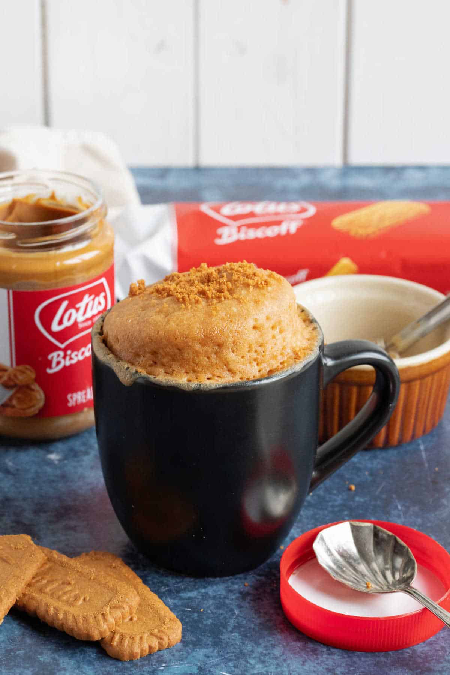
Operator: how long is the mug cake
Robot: ~3.2 inches
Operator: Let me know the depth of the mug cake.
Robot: ~19.8 inches
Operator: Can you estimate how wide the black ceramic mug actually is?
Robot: ~4.6 inches
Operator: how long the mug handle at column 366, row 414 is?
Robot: ~2.6 inches
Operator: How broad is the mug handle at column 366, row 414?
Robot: ~1.2 inches
